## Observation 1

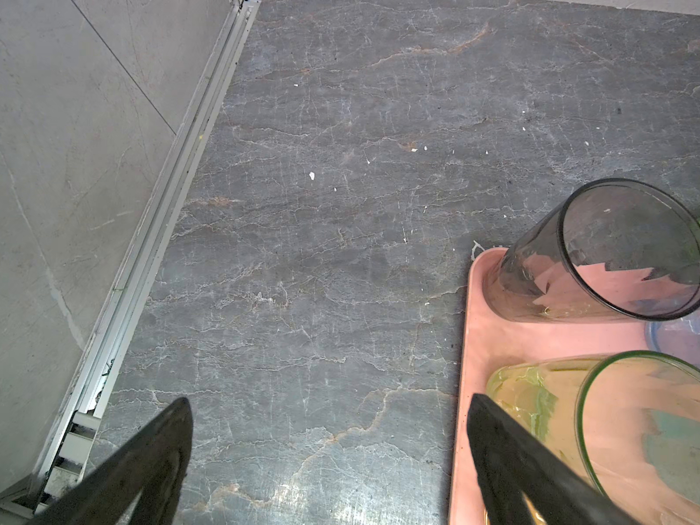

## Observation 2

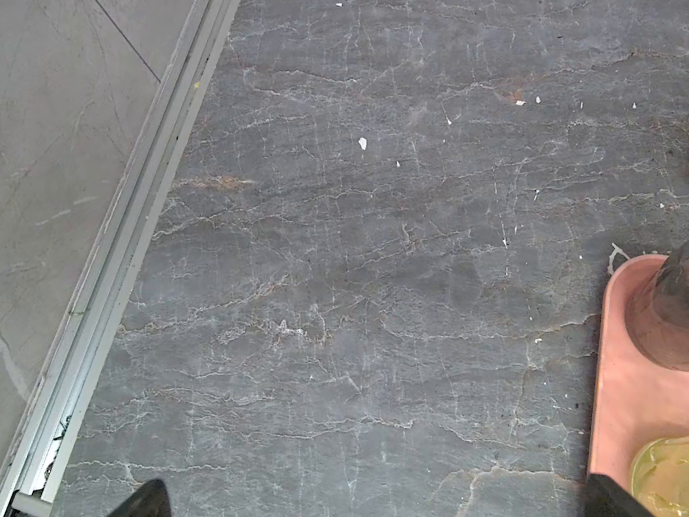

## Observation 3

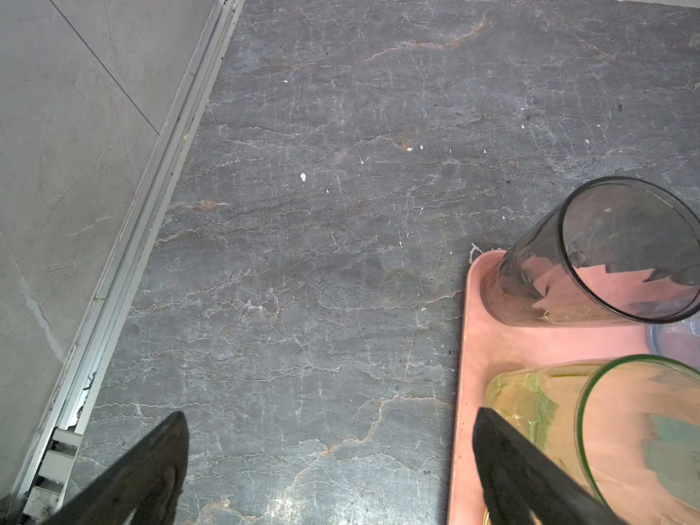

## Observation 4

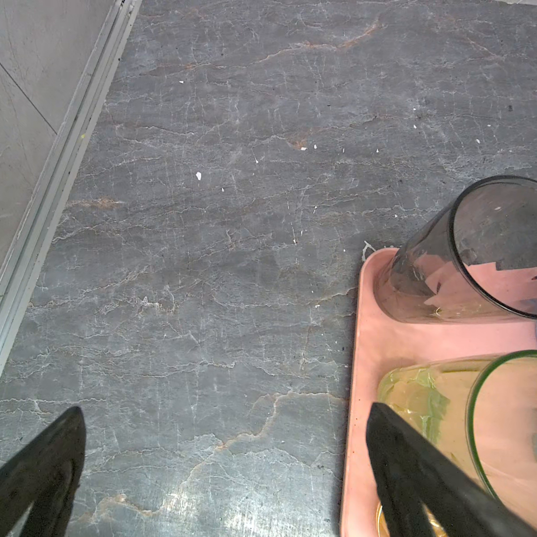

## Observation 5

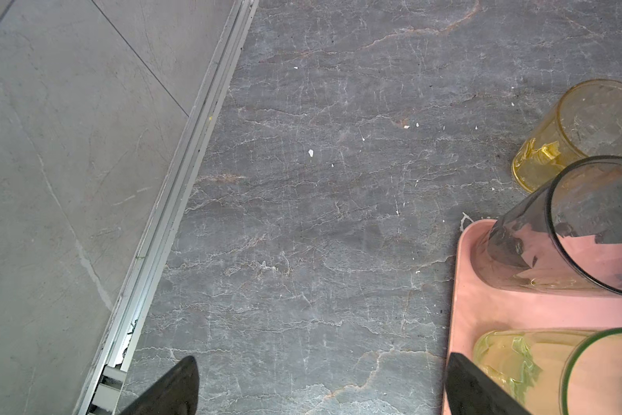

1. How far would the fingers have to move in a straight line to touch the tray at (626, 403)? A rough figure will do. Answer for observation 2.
25 centimetres.
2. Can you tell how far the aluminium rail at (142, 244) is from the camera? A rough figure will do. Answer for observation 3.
35 centimetres.
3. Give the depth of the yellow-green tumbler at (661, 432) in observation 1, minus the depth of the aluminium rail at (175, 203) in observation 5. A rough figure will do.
-19 centimetres.
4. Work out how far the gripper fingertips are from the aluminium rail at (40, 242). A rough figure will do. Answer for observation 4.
34 centimetres.
